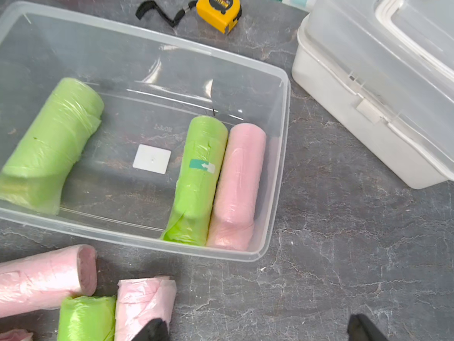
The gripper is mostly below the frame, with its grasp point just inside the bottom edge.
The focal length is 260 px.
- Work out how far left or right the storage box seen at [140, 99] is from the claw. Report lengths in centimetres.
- Left 16.0 cm.
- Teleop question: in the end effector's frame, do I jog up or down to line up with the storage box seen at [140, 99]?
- Up.
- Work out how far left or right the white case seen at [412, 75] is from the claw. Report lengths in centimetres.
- Right 16.3 cm.
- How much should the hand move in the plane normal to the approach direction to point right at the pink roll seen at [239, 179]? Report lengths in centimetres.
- Left 2.1 cm / down 3.1 cm.
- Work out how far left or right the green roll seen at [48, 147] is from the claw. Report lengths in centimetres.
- Left 22.0 cm.
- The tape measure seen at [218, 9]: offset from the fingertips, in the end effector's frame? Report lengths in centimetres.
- Left 6.0 cm / up 14.3 cm / forward 39.6 cm.
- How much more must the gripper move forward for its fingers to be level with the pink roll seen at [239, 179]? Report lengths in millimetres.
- 205 mm.
